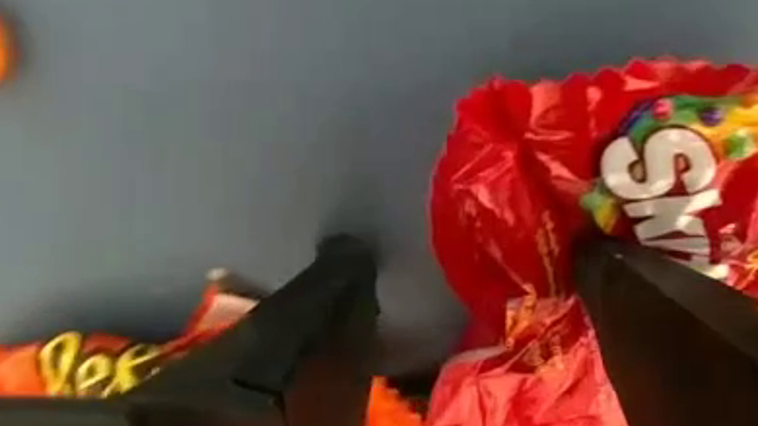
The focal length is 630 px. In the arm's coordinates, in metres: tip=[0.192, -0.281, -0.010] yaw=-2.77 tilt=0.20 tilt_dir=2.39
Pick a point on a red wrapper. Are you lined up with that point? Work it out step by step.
Red wrapper: pixel (650, 228)
Going straight down, the gripper lands at: (478, 265)
Offset right in the picture ~ 0.021 m
Offset up in the picture ~ 0.018 m
Picture right, in the arm's axes = (cos(yaw), sin(yaw)) = (cos(-2.77), sin(-2.77)) = (-0.932, -0.363)
Picture up, in the arm's axes = (-sin(yaw), cos(yaw)) = (0.363, -0.932)
Move = offset right * picture right + offset up * picture up = 0.021 * (-0.932, -0.363) + 0.018 * (0.363, -0.932) = (-0.013, -0.024) m
Goal = tip + move = (0.192, -0.281) + (-0.013, -0.024) = (0.179, -0.305) m
Distance to move = sqrt((-0.013)**2 + (-0.024)**2) = 0.027 m
Lined up (within 0.02 m)? 0.027 >= 0.02, so no
